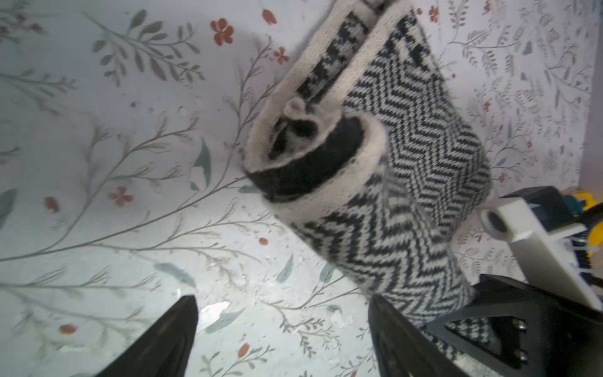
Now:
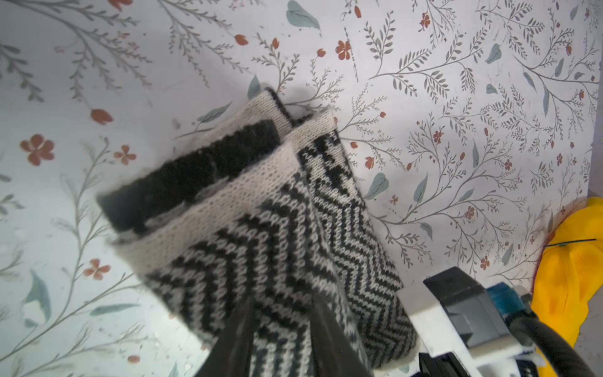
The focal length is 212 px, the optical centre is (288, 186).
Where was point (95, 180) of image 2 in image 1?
[257, 70]
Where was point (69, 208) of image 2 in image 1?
[236, 90]
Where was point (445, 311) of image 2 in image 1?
[529, 205]
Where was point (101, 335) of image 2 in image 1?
[243, 212]
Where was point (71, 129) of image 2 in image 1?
[247, 22]
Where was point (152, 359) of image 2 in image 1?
[277, 244]
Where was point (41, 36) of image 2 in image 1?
out of view
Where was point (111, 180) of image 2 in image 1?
[269, 75]
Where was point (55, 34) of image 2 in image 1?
out of view
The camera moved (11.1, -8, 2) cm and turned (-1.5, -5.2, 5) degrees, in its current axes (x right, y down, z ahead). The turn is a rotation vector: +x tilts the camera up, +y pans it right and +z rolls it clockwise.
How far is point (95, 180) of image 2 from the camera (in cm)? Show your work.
In image 1: (257, 70)
Lens distortion: small, but non-square pixels can throw off triangulation
Depth by eye ≈ 13.7 cm
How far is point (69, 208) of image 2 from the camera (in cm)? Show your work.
In image 1: (236, 90)
Lens distortion: small
Corrected for the turn = (236, 90) rotated by (1.5, 5.2, -5) degrees = (247, 89)
Disparity in x = 247 - 69 = 178 px
Pixels from centre = 247 - 288 = -41 px
Depth = (focal length × move right - pixels from centre × move ahead) / disparity = (212 × 11.1 - (-41) × 2) / 178 = (2353.2 - (-82)) / 178 = 2435.2 / 178 = 13.7 cm
